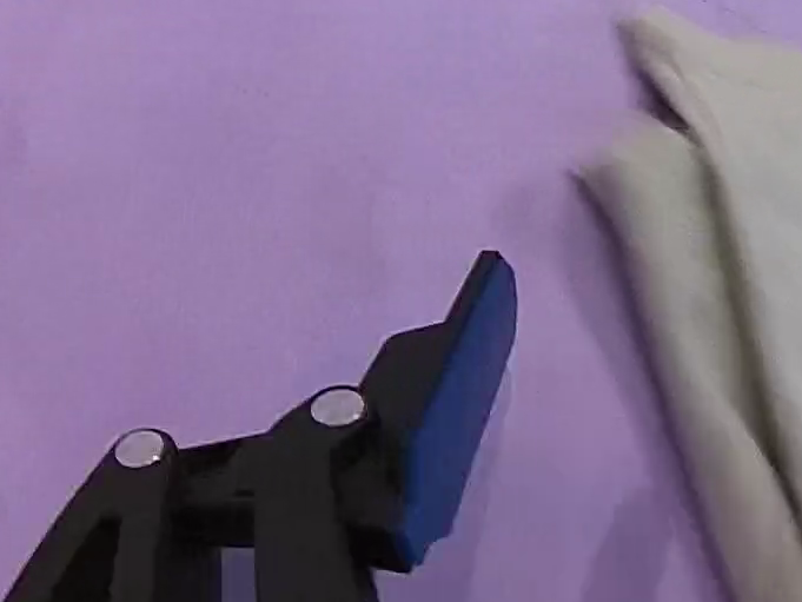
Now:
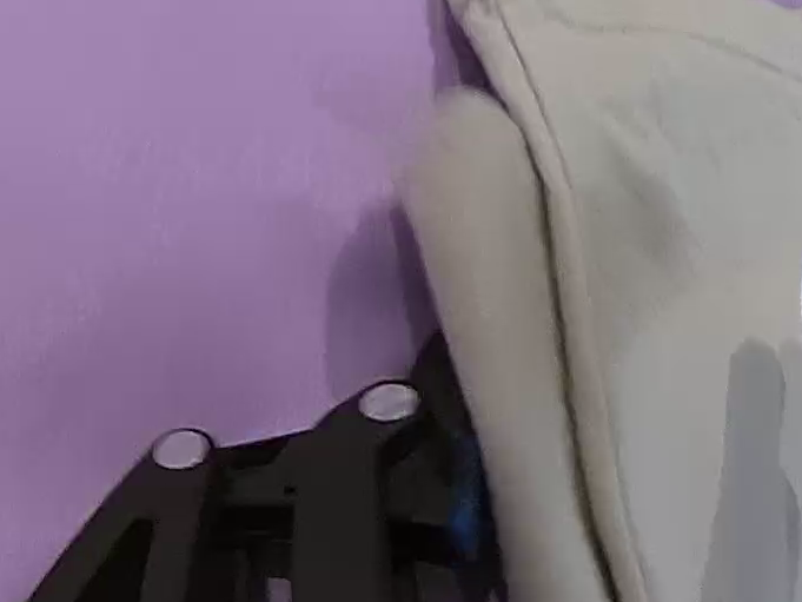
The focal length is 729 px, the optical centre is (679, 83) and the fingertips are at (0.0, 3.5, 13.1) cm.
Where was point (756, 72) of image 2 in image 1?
out of view
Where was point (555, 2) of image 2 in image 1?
[708, 56]
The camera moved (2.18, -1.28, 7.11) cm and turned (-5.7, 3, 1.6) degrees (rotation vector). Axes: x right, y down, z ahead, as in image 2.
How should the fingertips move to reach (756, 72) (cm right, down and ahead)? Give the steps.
Same point in image 1: out of view, so can't triangulate
Depth ≈ 17.0 cm
Right of the camera = (x - centre x) · depth / focal length = (756 - 679) · 17.0 / 729 = 1.8 cm
Down from the camera = (y - centre y) · depth / focal length = (72 - 83) · 17.0 / 729 = -0.3 cm
From the fingertips = (right, down, depth) - fingertips = (1.8, -0.3, 17.0) - (0.0, 3.5, 13.1) = (1.8, -3.8, 3.9) cm
Would closing now pinch that exact spot? no
